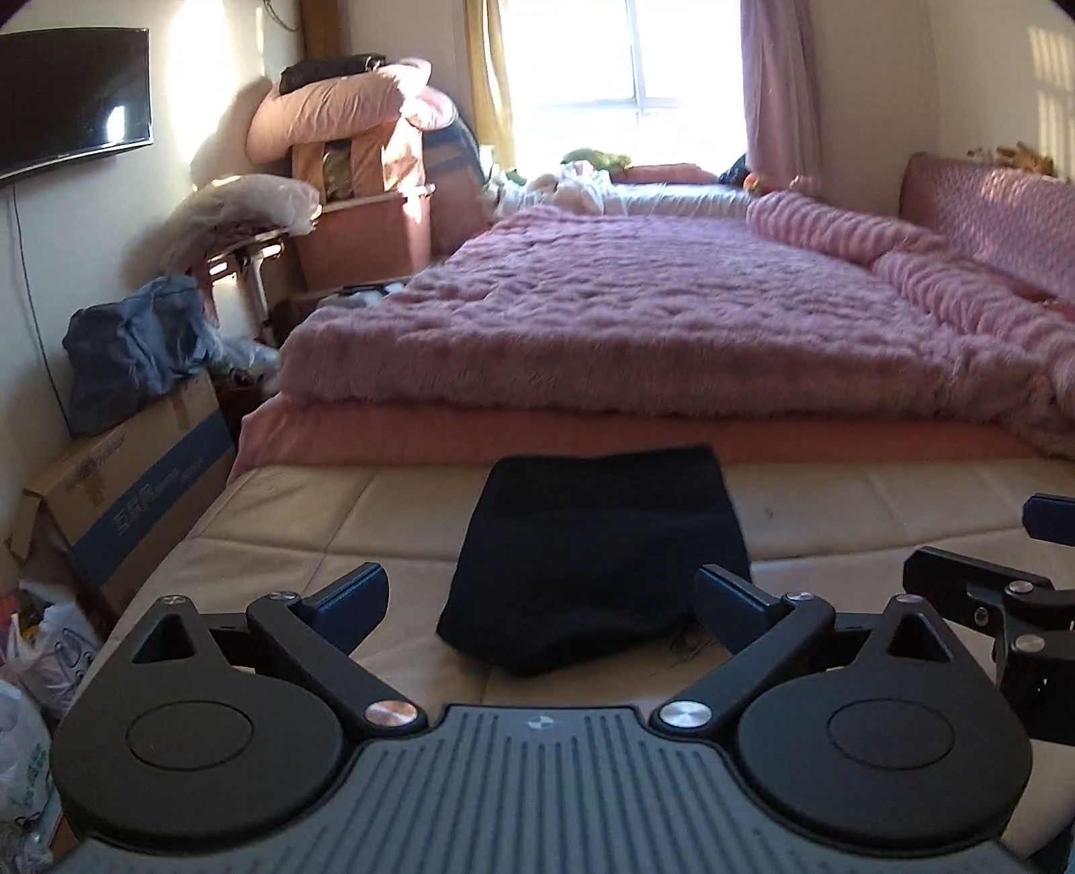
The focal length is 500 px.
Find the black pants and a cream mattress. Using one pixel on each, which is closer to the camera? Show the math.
Black pants: at (598, 558), depth: about 40.9 cm
Cream mattress: at (873, 511), depth: about 45.4 cm
Depths: 40.9 < 45.4
Closer: black pants
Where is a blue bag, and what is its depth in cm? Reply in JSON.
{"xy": [134, 349], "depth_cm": 95.8}
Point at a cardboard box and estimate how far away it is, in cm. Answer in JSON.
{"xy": [127, 491], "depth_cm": 96.7}
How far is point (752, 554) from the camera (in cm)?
43.1
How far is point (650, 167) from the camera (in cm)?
242.1
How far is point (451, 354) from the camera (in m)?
0.64
